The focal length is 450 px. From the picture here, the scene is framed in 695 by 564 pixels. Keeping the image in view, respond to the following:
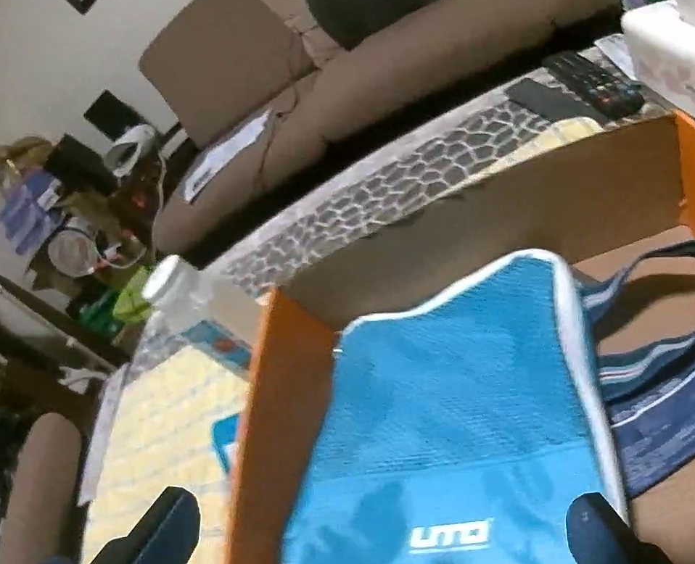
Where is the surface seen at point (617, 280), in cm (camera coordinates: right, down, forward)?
(15.2, -0.7, 22.2)

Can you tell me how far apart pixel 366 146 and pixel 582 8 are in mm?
634

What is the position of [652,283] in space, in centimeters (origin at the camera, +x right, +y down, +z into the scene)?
(19.1, -0.7, 23.5)

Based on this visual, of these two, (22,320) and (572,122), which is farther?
(22,320)

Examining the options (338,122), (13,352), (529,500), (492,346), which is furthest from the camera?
(13,352)

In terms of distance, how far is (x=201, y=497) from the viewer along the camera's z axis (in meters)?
0.37

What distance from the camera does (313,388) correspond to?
0.30 meters

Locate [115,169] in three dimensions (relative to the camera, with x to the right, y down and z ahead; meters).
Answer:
(-0.798, -0.416, 1.373)

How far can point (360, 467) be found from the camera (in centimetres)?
22.2

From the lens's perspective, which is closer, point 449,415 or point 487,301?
point 449,415

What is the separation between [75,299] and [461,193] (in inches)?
78.52

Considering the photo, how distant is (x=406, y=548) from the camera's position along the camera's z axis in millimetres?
187

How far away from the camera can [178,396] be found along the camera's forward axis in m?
0.52

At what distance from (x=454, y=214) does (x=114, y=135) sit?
6.133 feet

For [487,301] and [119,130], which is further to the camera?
[119,130]

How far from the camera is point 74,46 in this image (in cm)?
147.5

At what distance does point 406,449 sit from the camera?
22.0cm

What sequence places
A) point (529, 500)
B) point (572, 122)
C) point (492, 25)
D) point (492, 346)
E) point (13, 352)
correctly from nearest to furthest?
point (529, 500) < point (492, 346) < point (572, 122) < point (492, 25) < point (13, 352)

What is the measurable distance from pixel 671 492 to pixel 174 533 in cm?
21.5

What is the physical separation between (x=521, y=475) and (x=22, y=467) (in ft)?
3.83

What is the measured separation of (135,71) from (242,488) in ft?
6.22

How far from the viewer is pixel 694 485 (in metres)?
0.15

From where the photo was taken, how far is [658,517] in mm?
153
